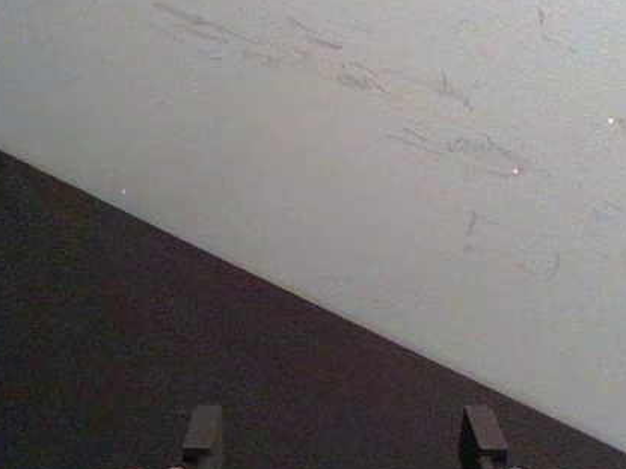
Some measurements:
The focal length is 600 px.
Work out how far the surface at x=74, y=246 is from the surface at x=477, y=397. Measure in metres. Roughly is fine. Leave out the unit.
0.30
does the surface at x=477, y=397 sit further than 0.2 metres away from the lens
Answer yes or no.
Yes
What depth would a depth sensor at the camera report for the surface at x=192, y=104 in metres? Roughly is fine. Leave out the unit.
0.43
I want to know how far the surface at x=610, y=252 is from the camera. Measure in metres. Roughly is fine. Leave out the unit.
0.39
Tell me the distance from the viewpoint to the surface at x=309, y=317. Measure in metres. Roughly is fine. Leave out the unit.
0.42
